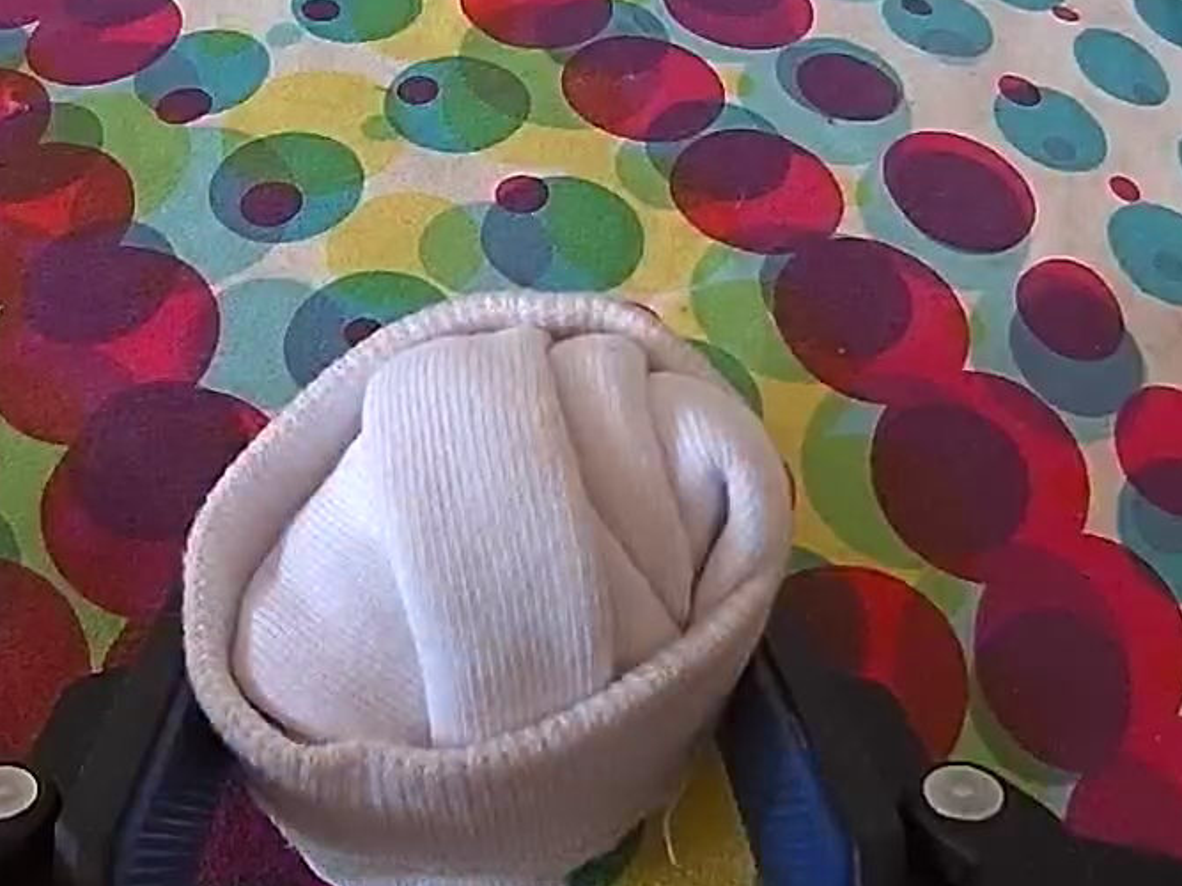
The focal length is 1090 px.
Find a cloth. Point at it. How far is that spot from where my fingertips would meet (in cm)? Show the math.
Where the fingertips would meet: pixel (485, 611), depth ~ 12.9 cm
Cloth: pixel (484, 582), depth ~ 8.3 cm
Forward = object depth - fingertip depth = 8.3 - 12.9 = -4.6 cm
Right of the fingertips ~ 0.0 cm
Down from the fingertips ~ -1.5 cm
Total distance = sqrt(forward**2 + right**2 + down**2) = sqrt((-4.6)**2 + 0.0**2 + (-1.5)**2) = 4.8 cm
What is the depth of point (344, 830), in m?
0.083
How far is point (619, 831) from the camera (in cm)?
9.4
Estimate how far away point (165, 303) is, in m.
0.155
